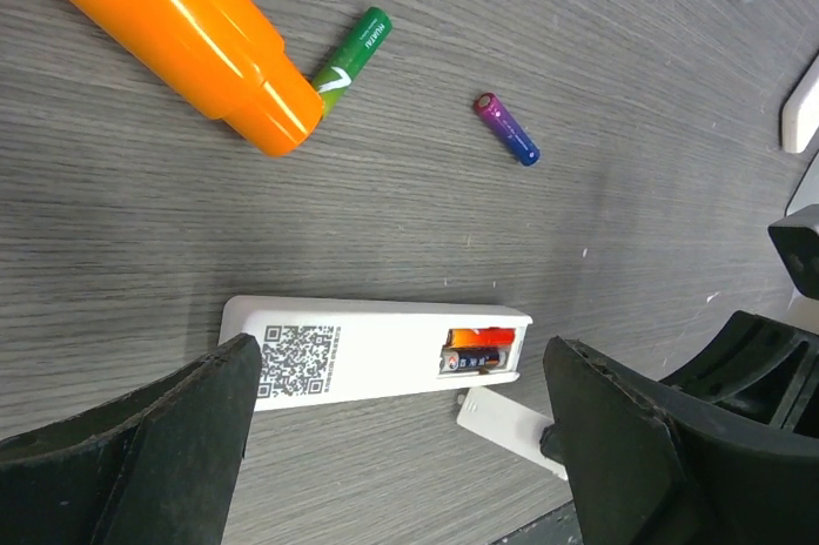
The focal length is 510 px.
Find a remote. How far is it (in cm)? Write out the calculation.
Position in the image: (375, 348)
Edges: (376, 301), (376, 397)
Span in the image = 397 - 301 = 96 px
Physical span: about 3.8 cm
Depth = focal length * physical span / span in the image = 510 * 3.8 / 96 = 20.2 cm
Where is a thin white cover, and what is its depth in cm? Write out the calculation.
Position in the image: (505, 426)
Edges: (508, 450), (530, 409)
Span in the image = sqrt((530 - 508)^2 + (450 - 409)^2) = 47 px
Physical span: about 2.4 cm
Depth = focal length * physical span / span in the image = 510 * 2.4 / 47 = 26.0 cm
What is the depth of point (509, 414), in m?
0.252
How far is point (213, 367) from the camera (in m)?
0.114
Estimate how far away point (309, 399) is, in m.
0.178
